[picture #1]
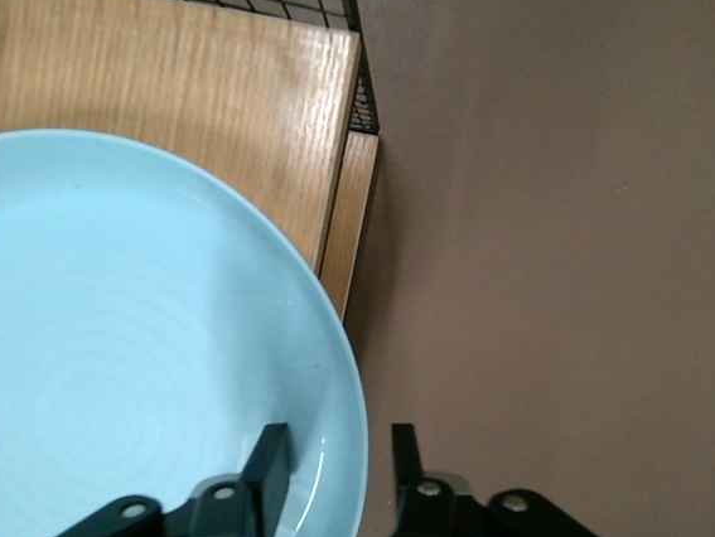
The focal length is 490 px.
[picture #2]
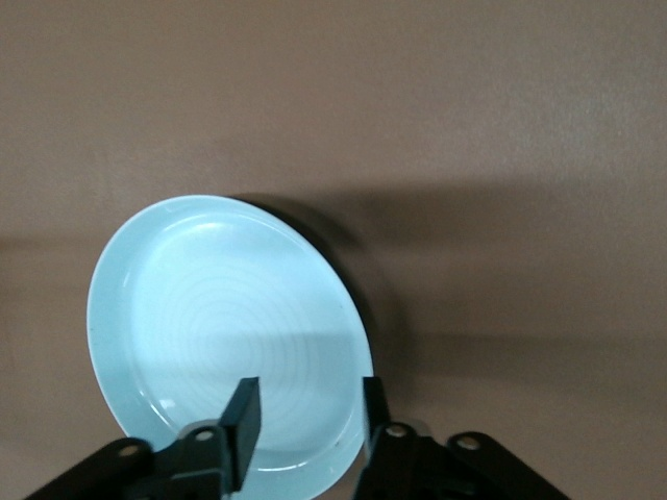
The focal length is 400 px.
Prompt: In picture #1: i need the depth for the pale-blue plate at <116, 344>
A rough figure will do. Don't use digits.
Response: six inches

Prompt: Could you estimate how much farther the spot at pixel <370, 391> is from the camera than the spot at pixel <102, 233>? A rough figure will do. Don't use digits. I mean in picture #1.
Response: six inches

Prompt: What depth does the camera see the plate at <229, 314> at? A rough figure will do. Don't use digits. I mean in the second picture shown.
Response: nine inches

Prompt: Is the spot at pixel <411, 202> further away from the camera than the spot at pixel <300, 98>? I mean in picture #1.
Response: yes

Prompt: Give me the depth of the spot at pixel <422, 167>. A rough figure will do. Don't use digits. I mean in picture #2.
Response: eight inches

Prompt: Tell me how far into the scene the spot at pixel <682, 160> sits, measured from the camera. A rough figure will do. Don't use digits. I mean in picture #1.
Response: twelve inches

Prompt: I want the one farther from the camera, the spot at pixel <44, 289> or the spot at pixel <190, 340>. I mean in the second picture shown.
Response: the spot at pixel <44, 289>

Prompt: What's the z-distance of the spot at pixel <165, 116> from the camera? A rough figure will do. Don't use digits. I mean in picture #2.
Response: nine inches

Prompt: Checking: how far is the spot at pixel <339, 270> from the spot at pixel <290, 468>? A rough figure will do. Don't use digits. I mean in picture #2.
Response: five inches

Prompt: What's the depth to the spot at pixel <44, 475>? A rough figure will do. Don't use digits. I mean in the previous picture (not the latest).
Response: six inches

